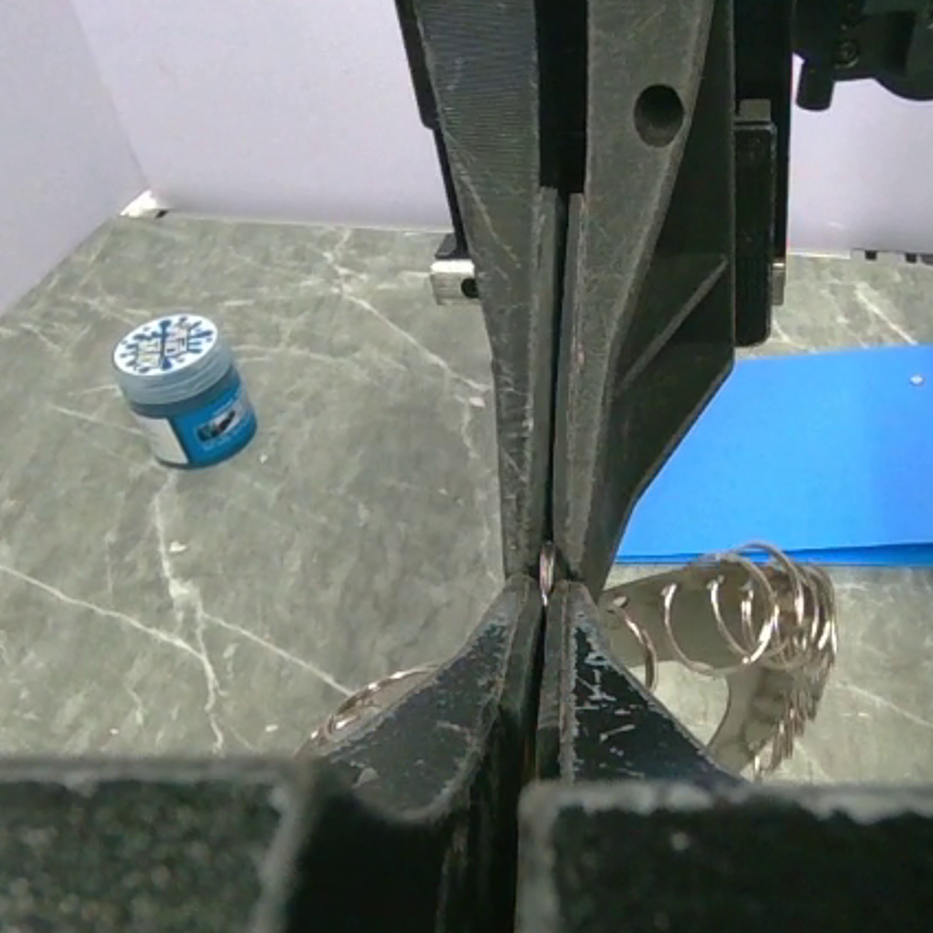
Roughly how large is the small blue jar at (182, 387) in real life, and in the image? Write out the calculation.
Physical size ≈ 8.9 cm
Opposite edges: (154, 322), (216, 462)
Size in the image = √((216 - 154)² + (462 - 322)²) = 153 px
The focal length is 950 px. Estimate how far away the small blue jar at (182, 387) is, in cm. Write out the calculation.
Distance from the camera = focal length × physical size / size in the image = 950 × 8.9 / 153 = 55.3 cm
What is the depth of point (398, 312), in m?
0.67
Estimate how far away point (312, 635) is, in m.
0.48
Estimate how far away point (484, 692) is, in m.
0.10
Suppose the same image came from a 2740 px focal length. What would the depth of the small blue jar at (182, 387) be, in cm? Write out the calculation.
Distance from the camera = focal length × physical size / size in the image = 2740 × 8.9 / 153 = 159.4 cm
